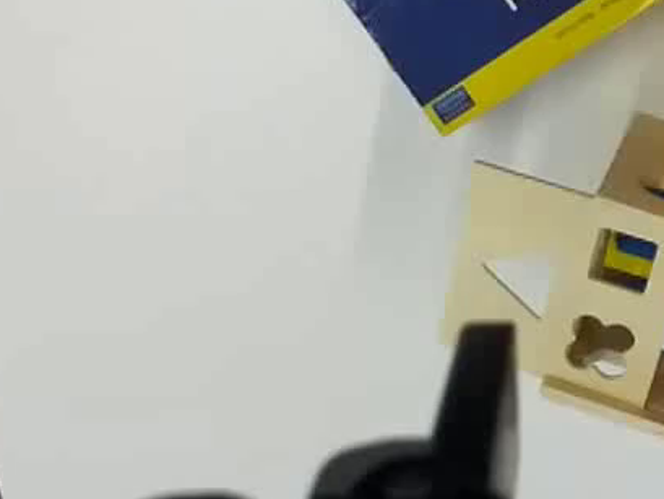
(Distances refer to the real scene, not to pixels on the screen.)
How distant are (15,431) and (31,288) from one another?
0.150 m

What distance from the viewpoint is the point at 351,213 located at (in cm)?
87.8

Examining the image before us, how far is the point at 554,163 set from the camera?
0.795 m

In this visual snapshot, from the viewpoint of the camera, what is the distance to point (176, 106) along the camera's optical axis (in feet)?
2.940

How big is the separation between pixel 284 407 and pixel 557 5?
1.393ft

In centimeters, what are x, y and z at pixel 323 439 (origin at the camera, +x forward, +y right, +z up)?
(98.1, -0.4, -15.2)

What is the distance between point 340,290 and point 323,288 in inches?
0.49

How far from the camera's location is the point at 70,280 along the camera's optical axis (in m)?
1.004

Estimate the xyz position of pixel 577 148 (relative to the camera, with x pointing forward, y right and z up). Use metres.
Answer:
(0.784, 0.162, 0.068)

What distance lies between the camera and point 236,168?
899 mm

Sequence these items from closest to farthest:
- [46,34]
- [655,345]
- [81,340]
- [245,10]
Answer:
[655,345] < [245,10] < [46,34] < [81,340]

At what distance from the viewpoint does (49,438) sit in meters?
1.091

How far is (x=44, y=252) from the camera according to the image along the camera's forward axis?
1002 mm

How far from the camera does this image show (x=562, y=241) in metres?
0.671

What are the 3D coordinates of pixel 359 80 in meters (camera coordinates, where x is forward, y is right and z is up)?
(0.830, 0.020, 0.116)

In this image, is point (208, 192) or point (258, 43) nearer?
point (258, 43)

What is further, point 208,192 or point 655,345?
point 208,192

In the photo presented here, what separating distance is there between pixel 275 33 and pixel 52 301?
1.037ft

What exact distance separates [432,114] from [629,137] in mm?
127

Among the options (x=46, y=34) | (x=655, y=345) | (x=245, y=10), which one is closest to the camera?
(x=655, y=345)

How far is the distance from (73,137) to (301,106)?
18.5 centimetres

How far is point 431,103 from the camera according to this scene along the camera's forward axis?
0.759 m
